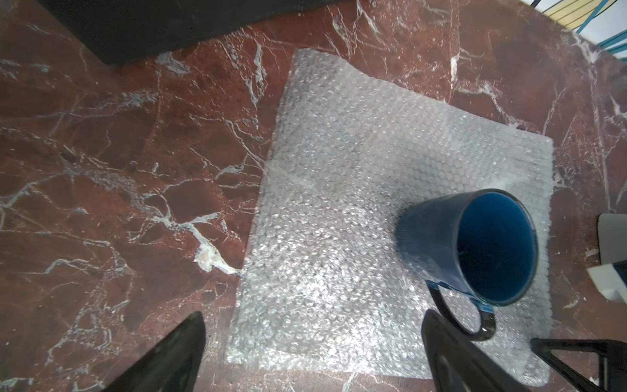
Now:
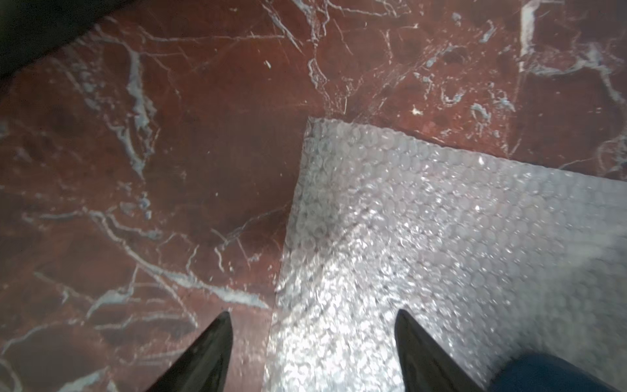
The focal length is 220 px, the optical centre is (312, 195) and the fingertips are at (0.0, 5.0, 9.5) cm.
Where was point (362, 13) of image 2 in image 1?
[373, 47]
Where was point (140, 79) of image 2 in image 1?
[260, 58]
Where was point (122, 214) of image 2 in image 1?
[243, 124]
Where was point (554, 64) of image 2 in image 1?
[467, 88]
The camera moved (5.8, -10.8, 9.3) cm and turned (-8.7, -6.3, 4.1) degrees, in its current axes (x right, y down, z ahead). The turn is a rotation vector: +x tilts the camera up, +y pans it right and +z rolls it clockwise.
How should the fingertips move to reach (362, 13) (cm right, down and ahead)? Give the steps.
Match in image 1: (373, 47)
Lens distortion: small
Without the rotation = (373, 47) rotated by (8.7, 6.3, -4.1) degrees = (396, -21)
Parallax in x = 396 − 362 = 34 px
Pixels from centre = 396 − 312 = 84 px
Depth = (focal length × move right − pixels from centre × move ahead) / parallax = (220 × 5.8 − 84 × 9.3) / 34 = (1276 − 781.2) / 34 = 494.8 / 34 = 14.6 cm
Right of the camera ≈ 3.4 cm
Down from the camera ≈ -11.3 cm
From the fingertips = (right, down, depth) − fingertips = (3.4, -11.3, 14.6) − (0.0, 5.0, 9.5) = (3.4, -16.3, 5.1) cm
Between the fingers? no
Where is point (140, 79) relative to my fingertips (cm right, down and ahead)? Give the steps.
Match in image 1: (260, 58)
Lens distortion: small
Without the rotation = (260, 58) rotated by (8.7, 6.3, -4.1) degrees = (269, 14)
Parallax in x = 269 − 140 = 129 px
Pixels from centre = 269 − 312 = -43 px
Depth = (focal length × move right − pixels from centre × move ahead) / parallax = (220 × 5.8 − (-43) × 9.3) / 129 = (1276 − (-399.9)) / 129 = 1675.9 / 129 = 13.0 cm
Right of the camera ≈ -10.2 cm
Down from the camera ≈ -6.4 cm
From the fingertips = (right, down, depth) − fingertips = (-10.2, -6.4, 13.0) − (0.0, 5.0, 9.5) = (-10.2, -11.4, 3.5) cm
Between the fingers? no
